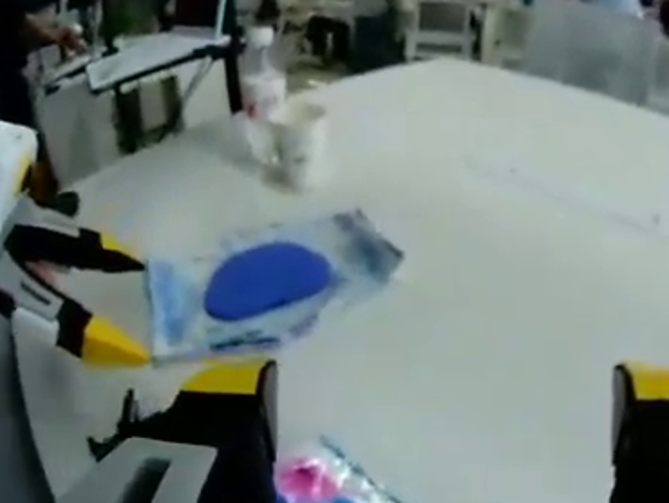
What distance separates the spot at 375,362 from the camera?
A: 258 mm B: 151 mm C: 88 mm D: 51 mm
A
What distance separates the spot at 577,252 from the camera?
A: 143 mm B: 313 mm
B
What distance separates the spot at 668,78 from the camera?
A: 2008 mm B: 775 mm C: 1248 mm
C
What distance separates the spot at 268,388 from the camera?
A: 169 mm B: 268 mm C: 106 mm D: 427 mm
C
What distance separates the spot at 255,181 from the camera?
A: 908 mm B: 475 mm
B
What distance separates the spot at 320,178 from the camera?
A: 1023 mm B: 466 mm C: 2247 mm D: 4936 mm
B
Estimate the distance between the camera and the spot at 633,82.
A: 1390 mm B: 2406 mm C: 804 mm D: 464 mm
C
